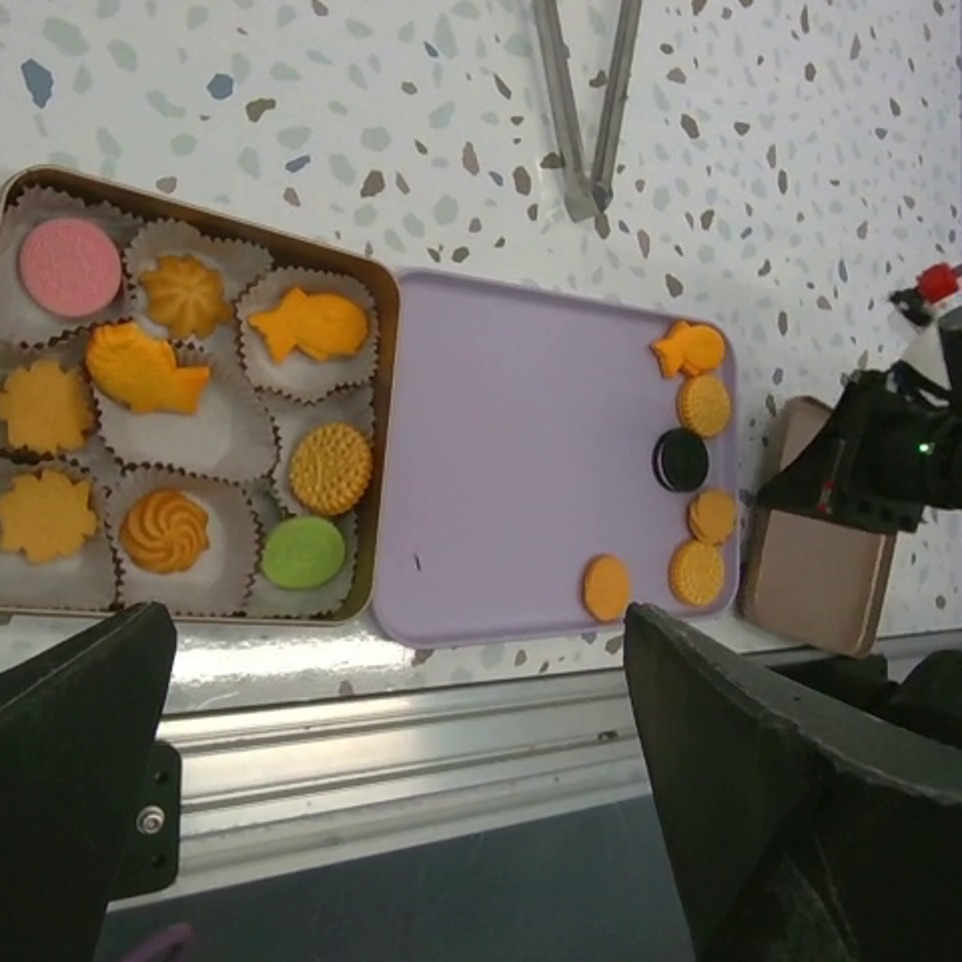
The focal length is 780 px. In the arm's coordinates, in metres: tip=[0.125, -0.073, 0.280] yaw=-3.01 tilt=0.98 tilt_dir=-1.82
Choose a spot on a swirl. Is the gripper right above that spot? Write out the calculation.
Swirl: at (165, 530)
Where the gripper would land: (146, 555)
Error right in the picture ≈ 0.008 m
Error up in the picture ≈ 0.012 m
Picture right, in the arm's axes = (cos(yaw), sin(yaw)) = (cos(-3.01), sin(-3.01)) = (-0.991, -0.131)
Picture up, in the arm's axes = (-sin(yaw), cos(yaw)) = (0.131, -0.991)
Move = error right · picture right + error up · picture up = 0.008 · (-0.991, -0.131) + 0.012 · (0.131, -0.991) = (-0.006, -0.013) m
Target = tip + move = (0.125, -0.073) + (-0.006, -0.013) = (0.119, -0.086) m
Length of the move = √((-0.006)² + (-0.013)²) = 0.014 m
Lined up (within 0.02 m)? 0.014 < 0.02, so yes
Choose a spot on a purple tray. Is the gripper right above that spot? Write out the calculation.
Purple tray: at (534, 401)
Where the gripper would land: (146, 555)
Error right in the picture ≈ 0.238 m
Error up in the picture ≈ 0.094 m
Picture right, in the arm's axes = (cos(yaw), sin(yaw)) = (cos(-3.01), sin(-3.01)) = (-0.991, -0.131)
Picture up, in the arm's axes = (-sin(yaw), cos(yaw)) = (0.131, -0.991)
Move = error right · picture right + error up · picture up = 0.238 · (-0.991, -0.131) + 0.094 · (0.131, -0.991) = (-0.224, -0.124) m
Target = tip + move = (0.125, -0.073) + (-0.224, -0.124) = (-0.099, -0.197) m
Length of the move = √((-0.224)² + (-0.124)²) = 0.256 m
Lined up (within 0.02 m)? 0.256 ≥ 0.02, so no
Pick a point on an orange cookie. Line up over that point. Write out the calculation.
Orange cookie: at (606, 586)
Where the gripper would land: (146, 555)
Error right in the picture ≈ 0.294 m
Error up in the picture ≈ -0.027 m
Picture right, in the arm's axes = (cos(yaw), sin(yaw)) = (cos(-3.01), sin(-3.01)) = (-0.991, -0.131)
Picture up, in the arm's axes = (-sin(yaw), cos(yaw)) = (0.131, -0.991)
Move = error right · picture right + error up · picture up = 0.294 · (-0.991, -0.131) + (-0.027) · (0.131, -0.991) = (-0.295, -0.012) m
Target = tip + move = (0.125, -0.073) + (-0.295, -0.012) = (-0.170, -0.085) m
Length of the move = √((-0.295)² + (-0.012)²) = 0.295 m
Lined up before moving (within 0.02 m)? 0.295 ≥ 0.02, so no
